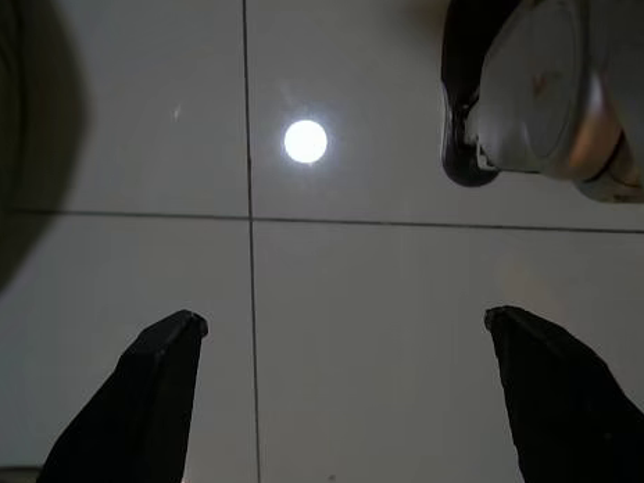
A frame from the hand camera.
**Question:** The surface at column 282, row 124 — depth in centimetres? Leave out the unit.
**Answer:** 56.9

**Question:** I want to know how far the surface at column 405, row 120 is from the camera. Use centimetres. Leave out the unit.
**Answer:** 56.0

**Question:** What's the camera depth reading for the surface at column 375, row 331 in centimetres? Leave out the unit.
**Answer:** 63.5

**Question:** How far is the surface at column 405, row 120 located from the surface at column 375, row 331 in centimetres? Leave out the unit.
**Answer:** 23.2

**Question:** what is distance of the surface at column 88, row 160 to the camera
Use centimetres. Leave out the unit.
**Answer:** 57.6

**Question:** Camera-to-surface at column 462, row 121 range in centimetres? Leave out the unit.
**Answer:** 55.3

**Question:** How far is the surface at column 282, row 124 away from the surface at column 88, row 160 in centimetres? Leave out the unit.
**Answer:** 20.3

**Question:** How far off is the surface at column 92, row 196 from whoever took this picture in centimetres? Leave out the unit.
**Answer:** 59.0

